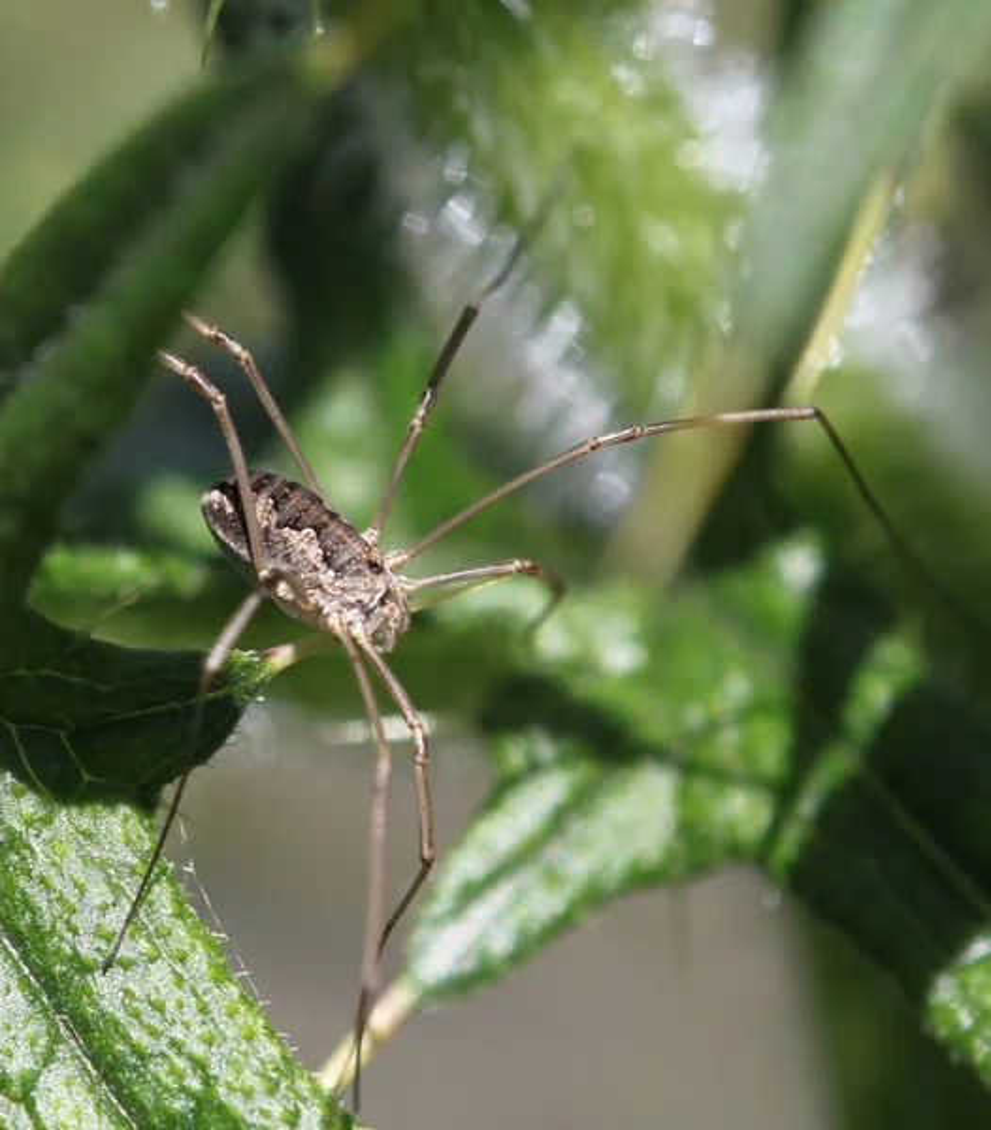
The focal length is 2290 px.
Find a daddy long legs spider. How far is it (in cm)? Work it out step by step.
Pixel: (375, 586)
Endpoints: (104, 970), (722, 413)
Size in pixels = √((722 - 104)² + (970 - 413)²) = 832 px
True size ≈ 2.7 cm
Depth = focal length · true size / size in pixels = 2290 · 2.7 / 832 = 7.4 cm
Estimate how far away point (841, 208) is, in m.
0.074
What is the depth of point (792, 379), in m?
0.076
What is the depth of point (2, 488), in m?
0.054
